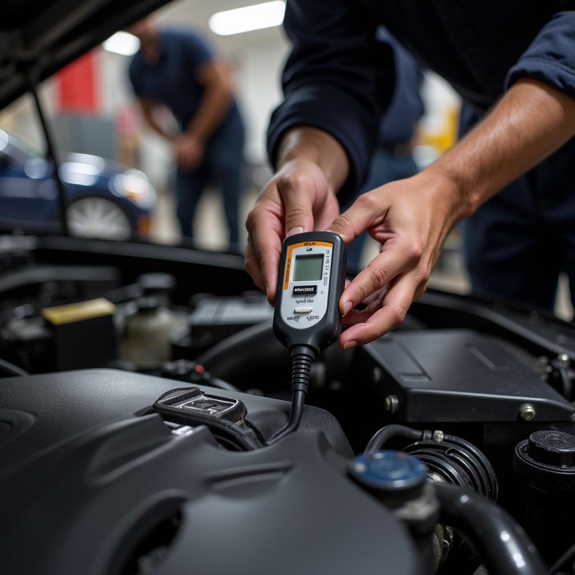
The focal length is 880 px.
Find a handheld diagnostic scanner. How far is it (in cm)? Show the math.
Pixel: (308, 306)
Edges: (289, 432), (318, 232)
Span in the image = √((318 − 289)² + (432 − 232)²) = 202 px
Physical span ≈ 19.6 cm
Distance = focal length × physical span / span in the image = 880 × 19.6 / 202 = 85.4 cm
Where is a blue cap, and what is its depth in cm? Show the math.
Pixel: (388, 470)
Edges: (350, 468), (426, 473)
Span in the image = √((426 − 350)² + (473 − 468)²) = 76 px
Physical span ≈ 5.7 cm
Distance = focal length × physical span / span in the image = 880 × 5.7 / 76 = 66.0 cm
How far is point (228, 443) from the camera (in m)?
0.730
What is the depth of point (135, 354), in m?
1.221
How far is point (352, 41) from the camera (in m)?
1.202
